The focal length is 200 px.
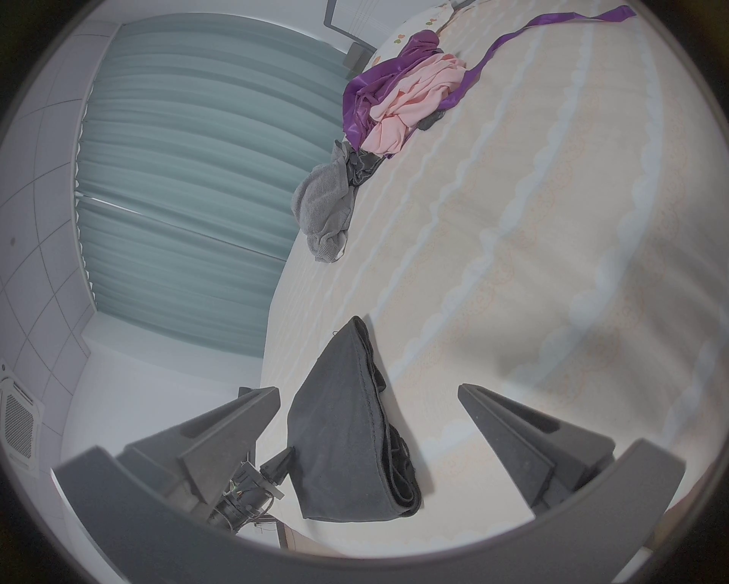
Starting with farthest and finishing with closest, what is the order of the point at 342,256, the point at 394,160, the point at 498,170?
the point at 342,256, the point at 394,160, the point at 498,170

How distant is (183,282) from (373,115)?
7.268ft

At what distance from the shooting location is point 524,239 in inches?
4.13

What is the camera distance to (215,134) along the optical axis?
921 mm

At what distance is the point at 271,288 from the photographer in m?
1.859

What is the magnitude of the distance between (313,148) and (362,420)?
1.591m

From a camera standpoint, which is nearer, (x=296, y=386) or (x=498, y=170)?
(x=498, y=170)

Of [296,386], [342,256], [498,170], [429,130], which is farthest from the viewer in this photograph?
[296,386]

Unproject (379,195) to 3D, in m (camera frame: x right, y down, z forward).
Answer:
(0.027, -0.163, 0.314)

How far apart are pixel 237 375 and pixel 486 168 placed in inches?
113.84

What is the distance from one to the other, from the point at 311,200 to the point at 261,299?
180.6 cm

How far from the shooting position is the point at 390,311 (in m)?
0.209

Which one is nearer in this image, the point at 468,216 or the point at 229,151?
the point at 468,216

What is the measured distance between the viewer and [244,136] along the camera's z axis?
1007 mm

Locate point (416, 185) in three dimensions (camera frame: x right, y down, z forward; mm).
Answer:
(67, -136, 228)

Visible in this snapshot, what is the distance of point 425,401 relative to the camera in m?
0.140

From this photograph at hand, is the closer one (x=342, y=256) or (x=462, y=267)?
(x=462, y=267)

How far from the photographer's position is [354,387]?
0.202 m

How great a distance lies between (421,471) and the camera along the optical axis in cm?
11.5

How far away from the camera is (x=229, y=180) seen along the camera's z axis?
116.3 cm

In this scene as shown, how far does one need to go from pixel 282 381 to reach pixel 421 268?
56.4 cm

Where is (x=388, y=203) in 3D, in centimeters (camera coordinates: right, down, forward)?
(3.7, -13.2, 27.9)

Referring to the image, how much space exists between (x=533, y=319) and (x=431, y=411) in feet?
0.316
